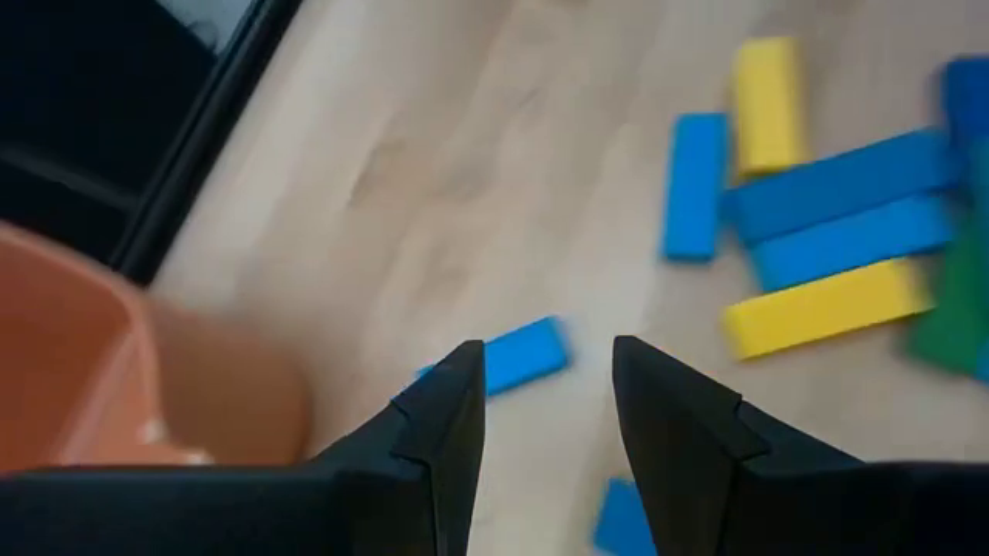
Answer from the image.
How much lateral travel brings the tool tip in line with the blue bar located at (699, 149) in centimetres? Reply in plain English. Answer: 8.9 centimeters right to line up with the blue bar located at (699, 149).
How far apart are the jaw tips and the green block located at (949, 334) in centimetres? Tell me briefly. Answer: Roughly 19.8 centimeters.
please estimate depth for the blue bar located at (699, 149)
(in centimetres) Tell me briefly. Answer: Roughly 24.8 centimeters from the viewpoint.
